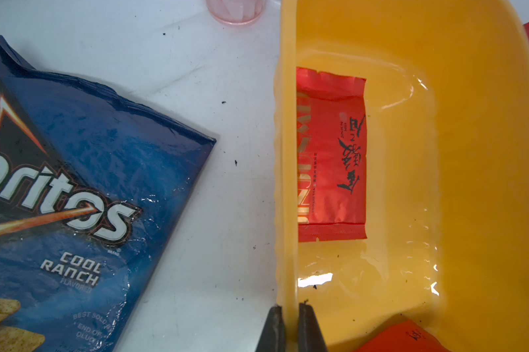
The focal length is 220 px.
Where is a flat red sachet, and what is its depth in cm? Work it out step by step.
Pixel: (332, 154)
Endpoints: (330, 74), (333, 240)
Size in pixels = √((333 − 330)² + (240 − 74)²) = 166 px
Real size ≈ 10.7 cm
Distance from the camera = focal length × real size ÷ size in pixels = 220 × 10.7 ÷ 166 = 14.2 cm
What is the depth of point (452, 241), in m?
0.183
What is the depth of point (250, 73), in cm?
19.5
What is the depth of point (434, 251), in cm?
18.9
